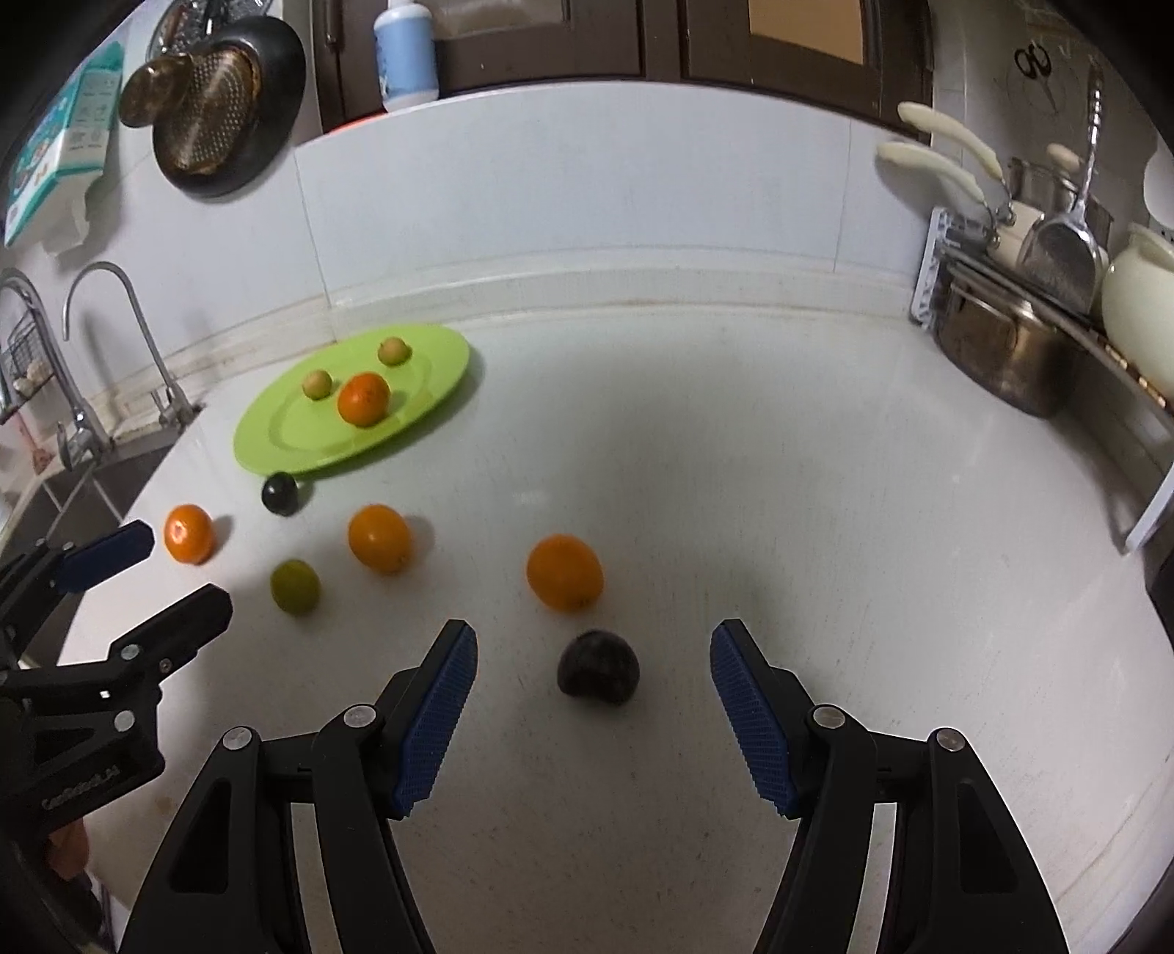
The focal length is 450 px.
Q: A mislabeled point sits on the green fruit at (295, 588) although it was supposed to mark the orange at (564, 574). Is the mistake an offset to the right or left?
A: left
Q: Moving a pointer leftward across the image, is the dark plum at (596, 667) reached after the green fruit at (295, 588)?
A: no
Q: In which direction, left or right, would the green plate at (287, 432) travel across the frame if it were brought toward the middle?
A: right
